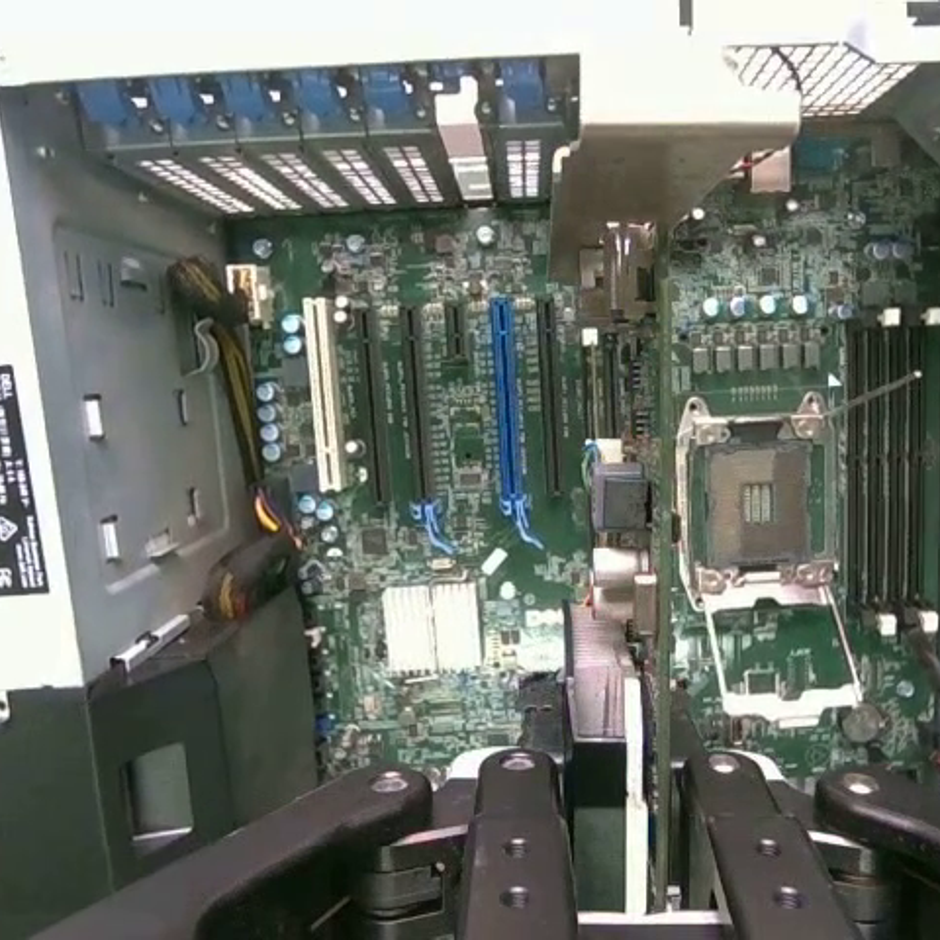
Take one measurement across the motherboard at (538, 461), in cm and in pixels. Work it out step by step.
True size ≈ 31.6 cm
Endpoints: (266, 466), (936, 456)
Size in the image = √((936 − 266)² + (466 − 456)²) = 670 px
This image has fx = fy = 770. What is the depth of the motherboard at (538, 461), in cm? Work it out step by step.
Distance = focal length × true size ÷ size in the image = 770 × 31.6 ÷ 670 = 36.3 cm
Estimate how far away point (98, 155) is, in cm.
24.1
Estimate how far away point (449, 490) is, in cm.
36.0
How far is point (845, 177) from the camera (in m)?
0.349
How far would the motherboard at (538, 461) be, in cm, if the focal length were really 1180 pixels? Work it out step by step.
Distance = focal length × true size ÷ size in the image = 1180 × 31.6 ÷ 670 = 55.7 cm
